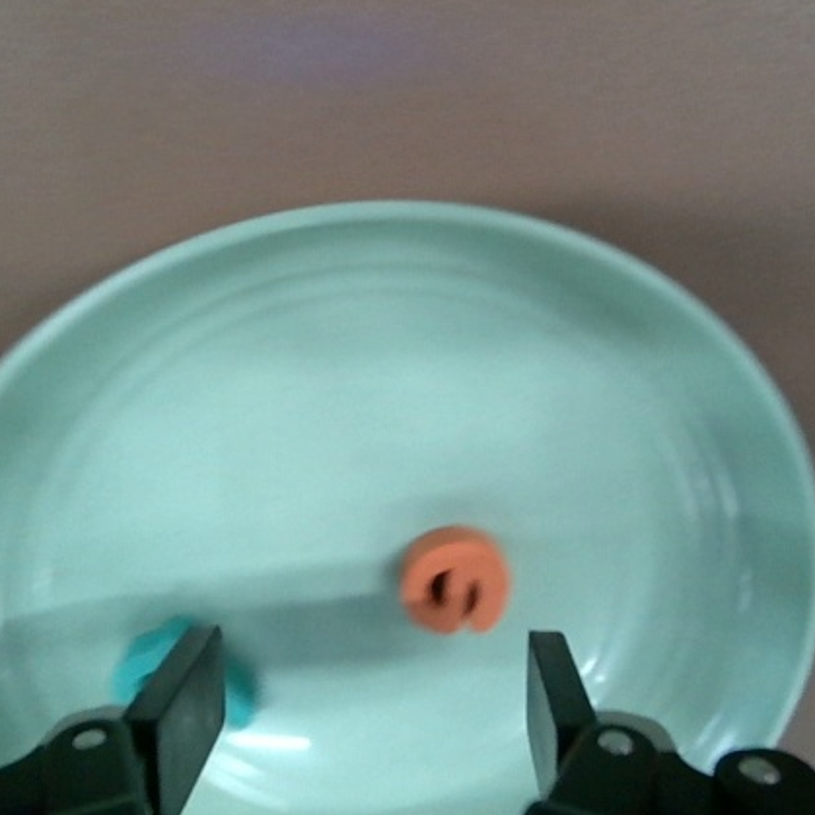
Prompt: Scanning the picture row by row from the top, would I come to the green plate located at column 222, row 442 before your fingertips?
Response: Yes.

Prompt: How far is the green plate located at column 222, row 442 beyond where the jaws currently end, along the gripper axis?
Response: I'd say 0.6 cm.

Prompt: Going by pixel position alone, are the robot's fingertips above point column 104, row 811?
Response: Yes.

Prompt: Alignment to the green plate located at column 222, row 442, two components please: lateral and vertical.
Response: 3.4 cm left and 4.8 cm up should do it.

